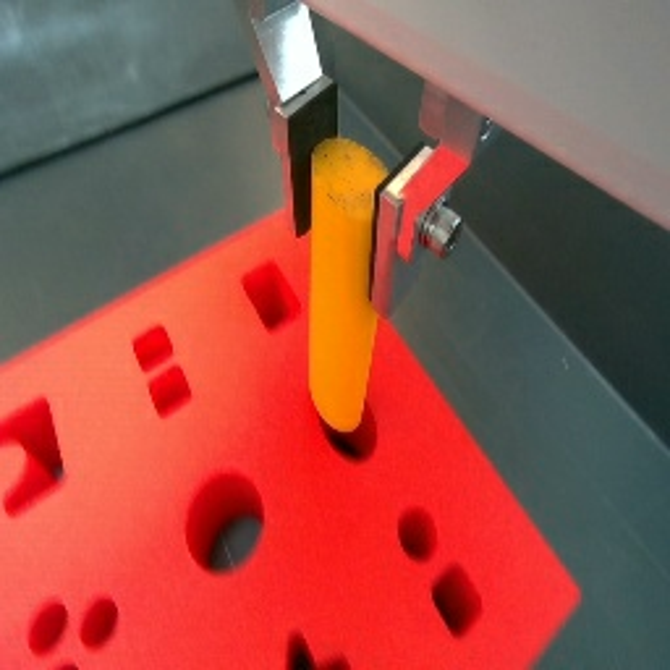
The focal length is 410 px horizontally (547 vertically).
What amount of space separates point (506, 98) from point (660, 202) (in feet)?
0.083

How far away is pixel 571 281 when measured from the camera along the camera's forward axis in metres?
0.287

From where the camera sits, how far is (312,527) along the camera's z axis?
18.5cm

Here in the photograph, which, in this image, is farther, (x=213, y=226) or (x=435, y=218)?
(x=213, y=226)

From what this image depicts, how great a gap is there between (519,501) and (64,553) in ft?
0.787

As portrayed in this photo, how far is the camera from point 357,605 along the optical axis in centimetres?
17.1

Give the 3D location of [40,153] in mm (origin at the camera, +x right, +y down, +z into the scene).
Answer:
(-263, -125, 370)

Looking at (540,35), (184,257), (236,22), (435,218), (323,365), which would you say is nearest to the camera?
(540,35)

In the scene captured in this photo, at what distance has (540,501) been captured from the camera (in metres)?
0.244

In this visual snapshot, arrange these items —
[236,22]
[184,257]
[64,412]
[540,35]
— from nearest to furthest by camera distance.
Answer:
[540,35] < [64,412] < [184,257] < [236,22]

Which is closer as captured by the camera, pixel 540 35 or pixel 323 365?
pixel 540 35

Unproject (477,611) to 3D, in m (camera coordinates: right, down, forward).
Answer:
(0.065, 0.089, 0.175)

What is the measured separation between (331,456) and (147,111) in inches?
13.57

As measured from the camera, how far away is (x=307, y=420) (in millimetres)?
210

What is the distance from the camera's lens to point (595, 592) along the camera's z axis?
8.72 inches

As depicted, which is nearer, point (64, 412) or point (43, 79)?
point (64, 412)

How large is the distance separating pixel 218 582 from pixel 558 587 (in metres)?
0.148

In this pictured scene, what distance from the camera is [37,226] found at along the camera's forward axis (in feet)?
1.101

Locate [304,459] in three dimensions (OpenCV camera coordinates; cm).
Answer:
(-1.1, 4.6, 20.0)

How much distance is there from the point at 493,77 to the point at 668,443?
0.285 m

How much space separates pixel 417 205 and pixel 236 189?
28.5 centimetres

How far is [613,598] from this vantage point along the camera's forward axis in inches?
8.69

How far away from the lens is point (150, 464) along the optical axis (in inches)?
7.72
